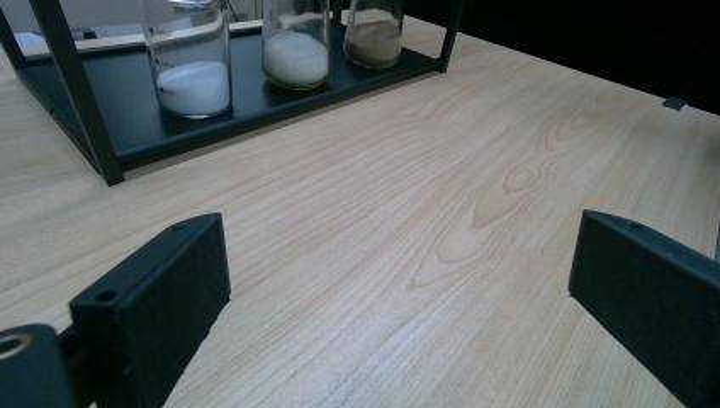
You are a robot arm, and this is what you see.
Query: Estimate the depth separation of the surface at <413, 145> relative to the surface at <216, 369>. A rough figure will do.
Result: 7 inches
Query: Is the surface at <245, 97> nearer to the point the photo was taken from than the surface at <123, 19>? True or false?
Result: true
Query: Using depth, how far is the surface at <267, 293> from the surface at <413, 145>? A rough figure will do.
Result: 7 inches
Query: Is the surface at <267, 293> at a shallower depth than the surface at <309, 82>? True or false?
Result: true
Query: What's the camera depth reading for the surface at <99, 165>? A rough figure will do.
Result: 8 inches
Query: I'd like to know the distance between the surface at <309, 82> and the surface at <99, 165>. A rough figure will do.
Result: 8 inches
